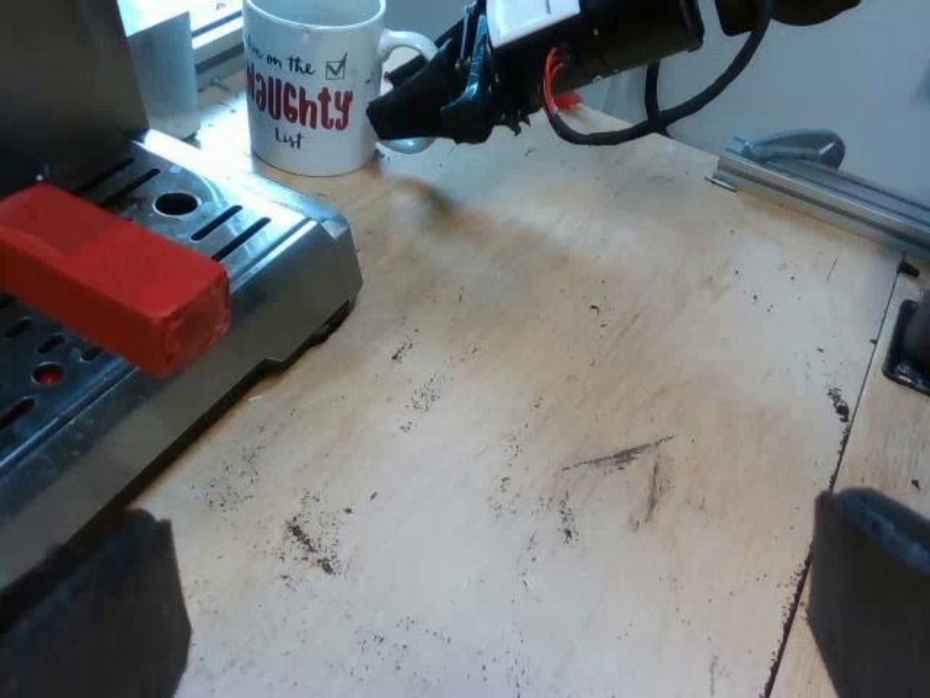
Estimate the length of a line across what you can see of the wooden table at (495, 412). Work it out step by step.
Real size ≈ 31.2 cm
Edge pixels: (230, 412), (850, 412)
Apparent size = 850 − 230 = 620 px
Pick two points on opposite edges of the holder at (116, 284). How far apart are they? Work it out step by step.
Real size ≈ 2.5 cm
Edge pixels: (80, 337), (133, 223)
Apparent size = √((133 − 80)² + (337 − 223)²) = 126 px
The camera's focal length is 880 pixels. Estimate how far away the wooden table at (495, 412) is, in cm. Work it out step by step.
Distance from the camera = focal length × real size ÷ apparent size = 880 × 31.2 ÷ 620 = 44.3 cm
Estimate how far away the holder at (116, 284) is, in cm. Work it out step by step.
Distance from the camera = focal length × real size ÷ apparent size = 880 × 2.5 ÷ 126 = 17.5 cm
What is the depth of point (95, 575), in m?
0.099
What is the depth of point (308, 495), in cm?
37.2
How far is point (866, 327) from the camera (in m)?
0.521
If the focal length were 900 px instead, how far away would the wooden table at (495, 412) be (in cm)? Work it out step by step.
Distance from the camera = focal length × real size ÷ apparent size = 900 × 31.2 ÷ 620 = 45.3 cm
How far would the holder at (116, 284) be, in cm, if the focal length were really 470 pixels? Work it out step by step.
Distance from the camera = focal length × real size ÷ apparent size = 470 × 2.5 ÷ 126 = 9.3 cm
